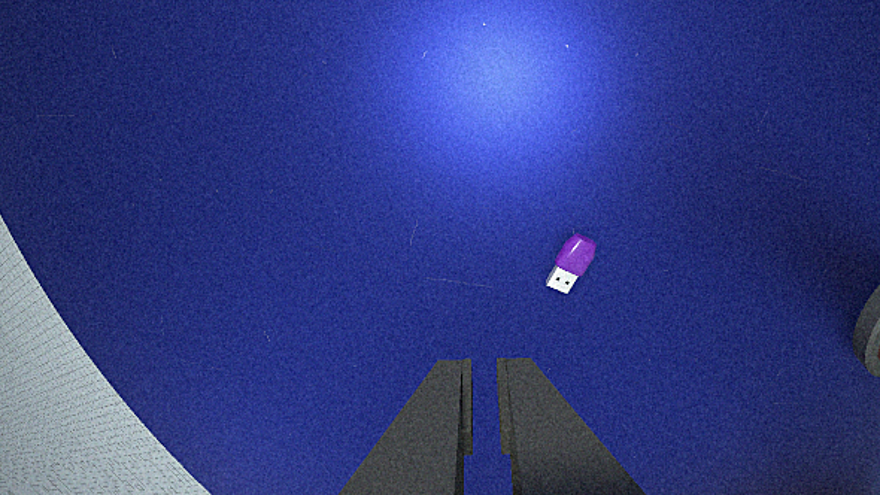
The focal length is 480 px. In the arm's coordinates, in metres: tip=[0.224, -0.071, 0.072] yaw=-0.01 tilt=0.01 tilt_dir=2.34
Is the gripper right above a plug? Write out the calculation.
Plug: pixel (572, 263)
Going straight down, the gripper lands at: (481, 188)
Offset right in the image ≈ 0.042 m
Offset up in the image ≈ -0.035 m
Image right, in the arm's axes = (cos(yaw), sin(yaw)) = (cos(-0.01), sin(-0.01)) = (1.000, -0.010)
Image up, in the arm's axes = (-sin(yaw), cos(yaw)) = (0.010, 1.000)
Move = offset right × image right + offset up × image up = 0.042 × (1.000, -0.010) + (-0.035) × (0.010, 1.000) = (0.042, -0.035) m
Target = tip + move = (0.224, -0.071) + (0.042, -0.035) = (0.266, -0.106) m
Distance to move = √(0.042² + (-0.035)²) = 0.055 m
Lined up (within 0.02 m)? 0.055 ≥ 0.02, so no
